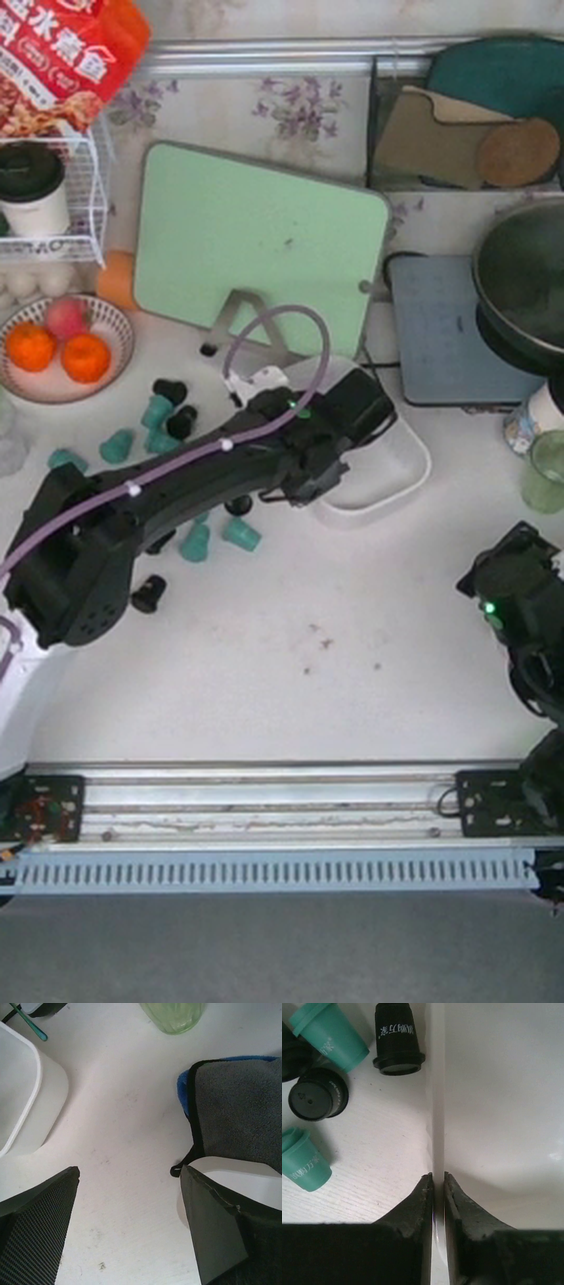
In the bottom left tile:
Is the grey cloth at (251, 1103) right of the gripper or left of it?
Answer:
right
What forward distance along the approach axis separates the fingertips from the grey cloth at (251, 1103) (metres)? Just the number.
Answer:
0.08
